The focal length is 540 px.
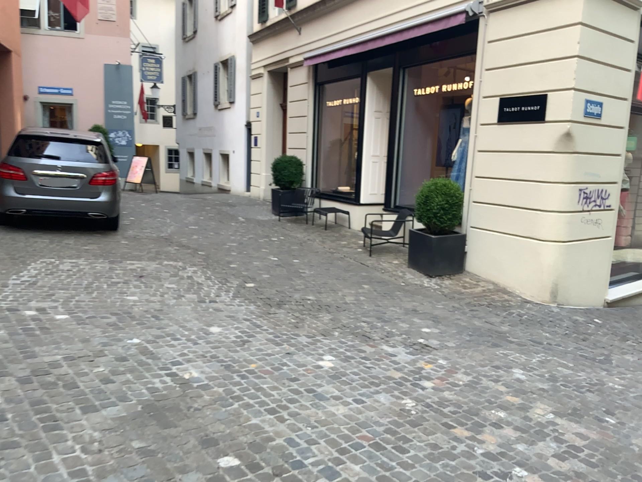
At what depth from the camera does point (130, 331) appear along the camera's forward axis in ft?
13.9

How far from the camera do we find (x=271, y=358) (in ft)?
13.1

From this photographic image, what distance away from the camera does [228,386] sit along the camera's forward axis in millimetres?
3412

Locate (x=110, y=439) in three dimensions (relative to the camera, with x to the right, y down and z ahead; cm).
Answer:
(-99, 95, 260)

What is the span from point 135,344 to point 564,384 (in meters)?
3.34

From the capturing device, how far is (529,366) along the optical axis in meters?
4.64

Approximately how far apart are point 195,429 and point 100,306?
245 cm

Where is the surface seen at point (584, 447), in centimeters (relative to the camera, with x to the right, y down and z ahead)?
(162, 124, 326)

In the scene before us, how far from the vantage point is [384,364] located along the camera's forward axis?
4250 mm

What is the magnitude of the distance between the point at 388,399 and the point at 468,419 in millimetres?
516

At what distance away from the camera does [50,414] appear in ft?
9.10

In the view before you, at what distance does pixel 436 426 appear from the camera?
128 inches

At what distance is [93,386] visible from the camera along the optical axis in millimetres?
3158

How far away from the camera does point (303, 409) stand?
323 cm

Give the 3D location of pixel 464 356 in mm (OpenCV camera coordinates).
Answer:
(1293, 1004, 4719)
